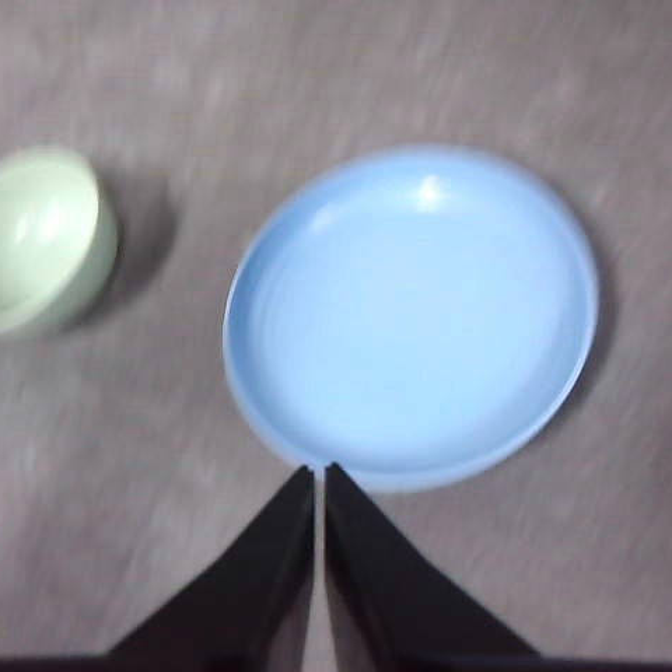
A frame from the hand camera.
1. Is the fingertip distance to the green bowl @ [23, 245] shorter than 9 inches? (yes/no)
No
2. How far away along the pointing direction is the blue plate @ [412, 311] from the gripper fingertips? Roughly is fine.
The blue plate @ [412, 311]: 9 inches.
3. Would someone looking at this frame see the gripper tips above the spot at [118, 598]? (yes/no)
Yes.
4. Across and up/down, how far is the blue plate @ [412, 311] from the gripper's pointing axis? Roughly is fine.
Go 2 inches to the right and 2 inches down.
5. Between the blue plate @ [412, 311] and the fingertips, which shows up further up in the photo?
The blue plate @ [412, 311] is further up in the photo.
